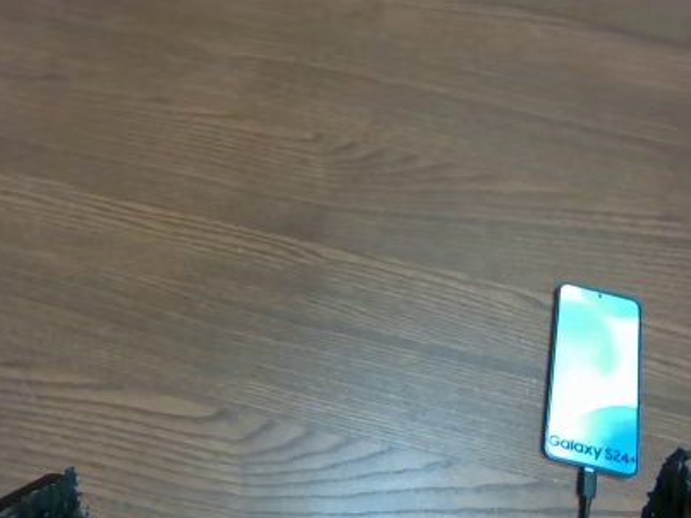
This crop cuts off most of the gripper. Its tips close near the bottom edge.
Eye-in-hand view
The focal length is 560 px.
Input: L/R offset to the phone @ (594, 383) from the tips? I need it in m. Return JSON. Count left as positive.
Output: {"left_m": -0.203}
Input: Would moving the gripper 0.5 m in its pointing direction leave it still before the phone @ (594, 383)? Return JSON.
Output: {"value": false}
